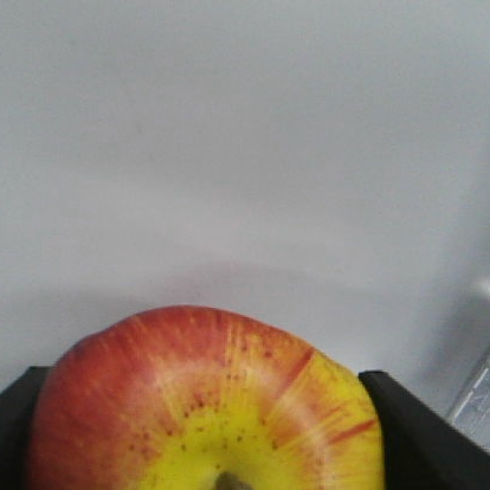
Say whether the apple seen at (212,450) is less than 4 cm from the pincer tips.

Yes

